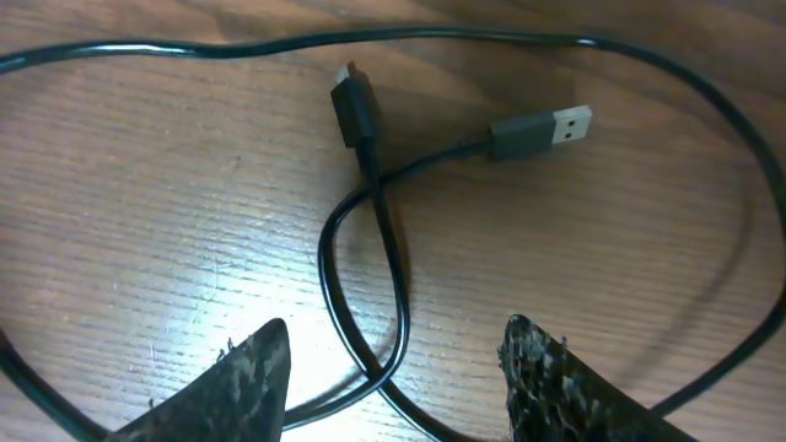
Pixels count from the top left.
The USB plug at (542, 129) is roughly 0.5in across.
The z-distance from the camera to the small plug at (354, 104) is 5.3in.
